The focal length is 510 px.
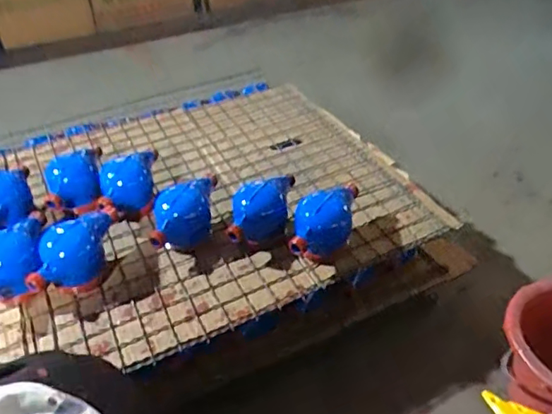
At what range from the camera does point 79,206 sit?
814mm

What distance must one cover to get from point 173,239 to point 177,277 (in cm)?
5.8

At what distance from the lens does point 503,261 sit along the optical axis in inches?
39.42

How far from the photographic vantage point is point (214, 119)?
1.055 metres

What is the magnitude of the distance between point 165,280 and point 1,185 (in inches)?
12.13

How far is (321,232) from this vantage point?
2.375 feet

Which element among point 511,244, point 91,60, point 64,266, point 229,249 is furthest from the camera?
point 91,60

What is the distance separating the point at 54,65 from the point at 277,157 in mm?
936

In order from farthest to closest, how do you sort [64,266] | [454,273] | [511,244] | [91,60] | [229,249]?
[91,60] → [511,244] → [454,273] → [229,249] → [64,266]

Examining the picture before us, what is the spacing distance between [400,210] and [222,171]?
0.324 meters

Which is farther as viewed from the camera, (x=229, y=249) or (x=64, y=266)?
(x=229, y=249)

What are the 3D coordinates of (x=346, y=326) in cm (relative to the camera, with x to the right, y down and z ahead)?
(10.5, 17.8, 76.4)

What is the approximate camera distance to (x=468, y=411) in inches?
29.38

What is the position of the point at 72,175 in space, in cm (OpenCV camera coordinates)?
(-31.6, -4.9, 79.6)

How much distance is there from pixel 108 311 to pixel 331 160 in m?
0.487

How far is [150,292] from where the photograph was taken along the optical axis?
2.359 ft

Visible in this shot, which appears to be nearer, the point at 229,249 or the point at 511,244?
the point at 229,249

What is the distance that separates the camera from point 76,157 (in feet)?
2.702

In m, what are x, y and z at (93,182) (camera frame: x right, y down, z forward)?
(-0.287, -0.038, 0.805)

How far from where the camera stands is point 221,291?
0.721 m

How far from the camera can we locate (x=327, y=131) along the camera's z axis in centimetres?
103.2

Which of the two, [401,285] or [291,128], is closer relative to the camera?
[401,285]

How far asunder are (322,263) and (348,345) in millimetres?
128
